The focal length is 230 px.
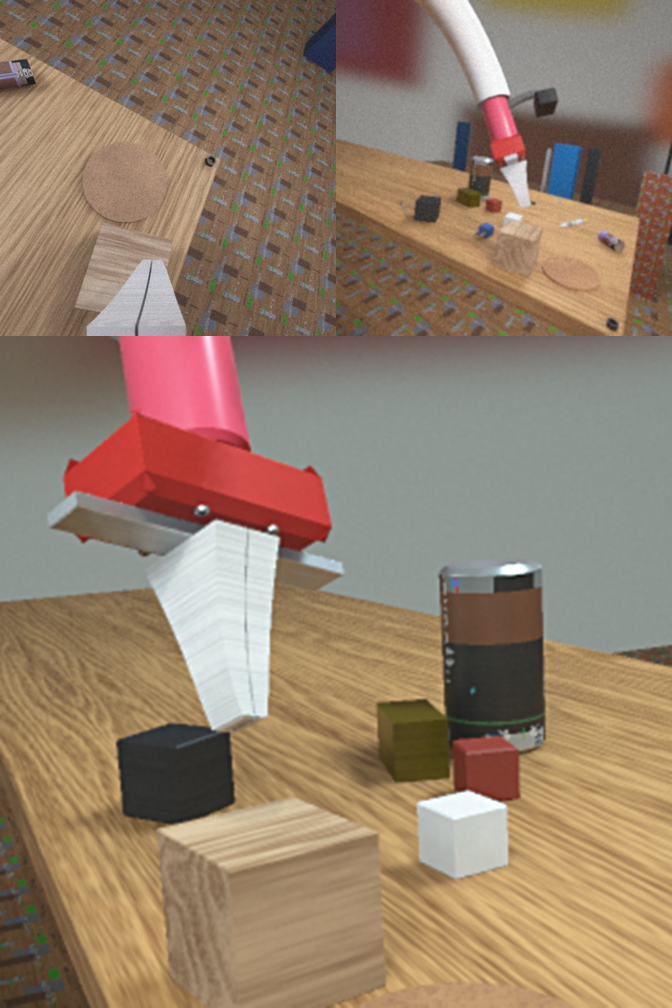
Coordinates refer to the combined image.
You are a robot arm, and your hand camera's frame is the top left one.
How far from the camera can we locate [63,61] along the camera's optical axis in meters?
1.282

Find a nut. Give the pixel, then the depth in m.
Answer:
(212, 159), 0.299 m

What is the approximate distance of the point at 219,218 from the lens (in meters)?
1.222

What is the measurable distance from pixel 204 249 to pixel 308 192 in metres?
0.821

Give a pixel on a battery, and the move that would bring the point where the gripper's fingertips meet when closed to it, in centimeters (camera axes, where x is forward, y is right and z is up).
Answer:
(3, 75), offset (9.7, -15.8, 15.8)

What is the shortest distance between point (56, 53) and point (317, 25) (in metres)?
2.376

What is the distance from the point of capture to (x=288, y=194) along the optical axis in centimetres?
140.6

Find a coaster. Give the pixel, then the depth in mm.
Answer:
(124, 182), 255 mm

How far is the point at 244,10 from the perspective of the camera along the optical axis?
1939 millimetres

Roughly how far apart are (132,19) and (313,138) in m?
1.505

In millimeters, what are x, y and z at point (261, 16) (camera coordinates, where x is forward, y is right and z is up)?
(1979, 811, 1311)

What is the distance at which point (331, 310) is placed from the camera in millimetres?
1220

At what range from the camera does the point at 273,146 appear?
1504 millimetres

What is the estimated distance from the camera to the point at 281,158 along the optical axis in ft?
4.885

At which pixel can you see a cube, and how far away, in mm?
[117,263], 175 mm

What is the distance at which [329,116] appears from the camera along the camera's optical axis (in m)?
1.777

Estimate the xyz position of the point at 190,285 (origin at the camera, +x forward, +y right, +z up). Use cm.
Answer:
(106.6, 10.7, -54.5)
